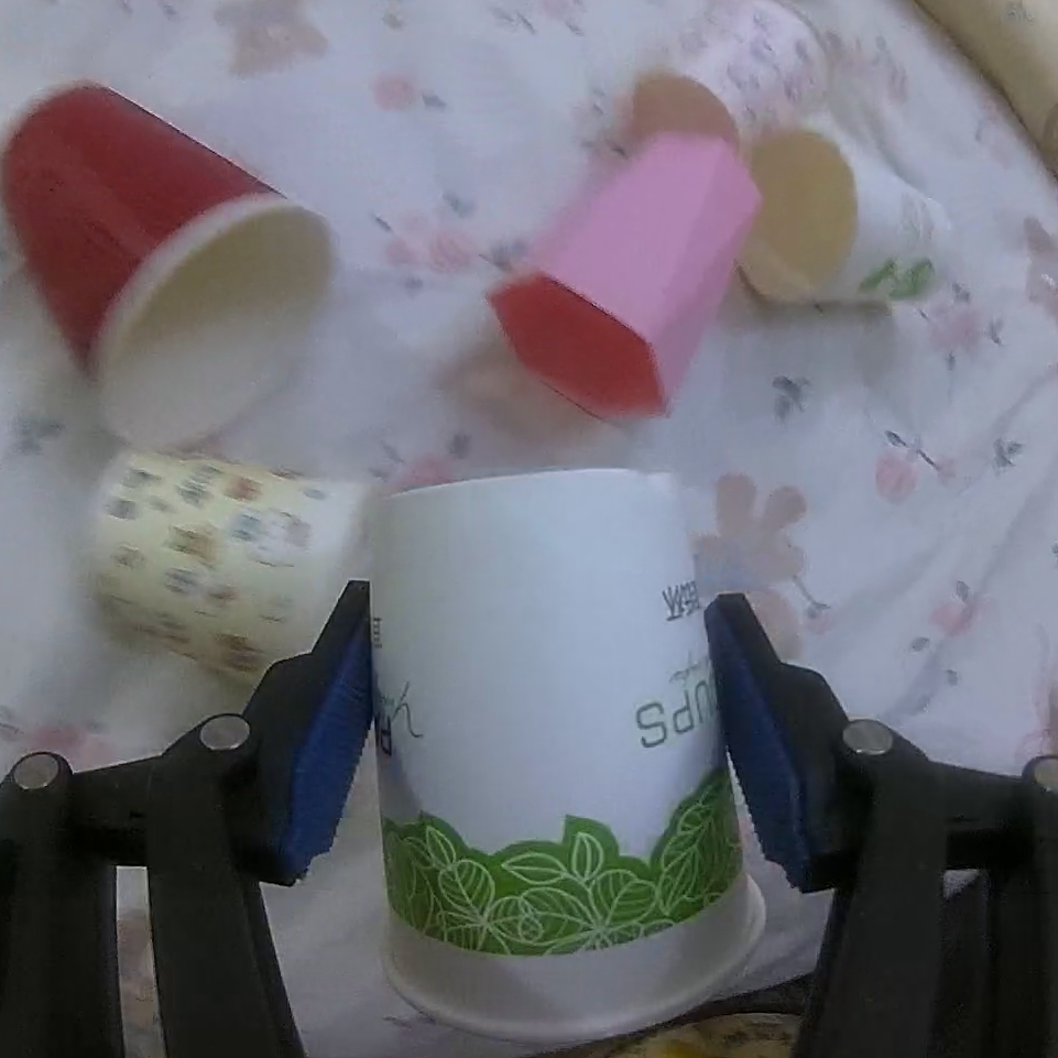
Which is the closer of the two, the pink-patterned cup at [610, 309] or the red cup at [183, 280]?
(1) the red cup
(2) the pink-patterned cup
(1)
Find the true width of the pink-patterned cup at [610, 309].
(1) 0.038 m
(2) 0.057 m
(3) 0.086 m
(2)
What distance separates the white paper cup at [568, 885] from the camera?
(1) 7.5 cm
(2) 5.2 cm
(1)
